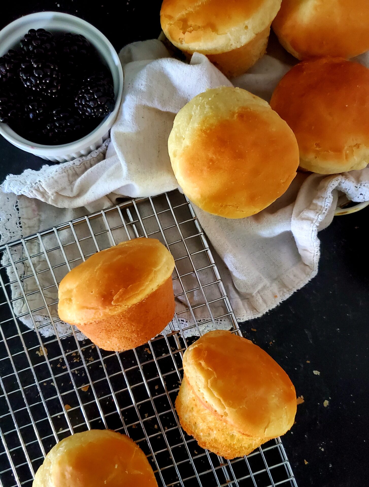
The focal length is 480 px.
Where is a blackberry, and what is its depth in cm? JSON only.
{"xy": [96, 96], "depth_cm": 27.7}
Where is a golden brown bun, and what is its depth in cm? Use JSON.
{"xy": [232, 153], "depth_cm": 26.3}
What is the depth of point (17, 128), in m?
0.292
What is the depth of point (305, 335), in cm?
34.3
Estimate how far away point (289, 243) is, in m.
0.329
